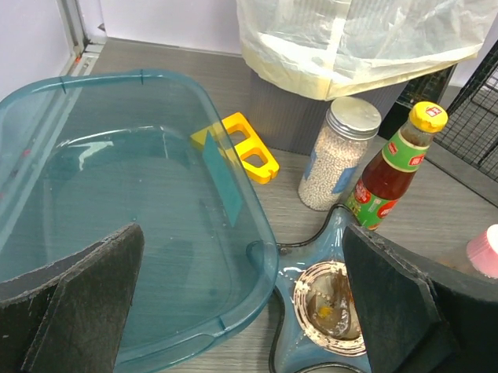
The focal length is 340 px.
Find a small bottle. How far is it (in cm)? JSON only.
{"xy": [382, 184], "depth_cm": 37.5}
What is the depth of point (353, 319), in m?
0.368
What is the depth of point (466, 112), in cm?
65.3
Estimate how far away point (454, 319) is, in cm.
7.1
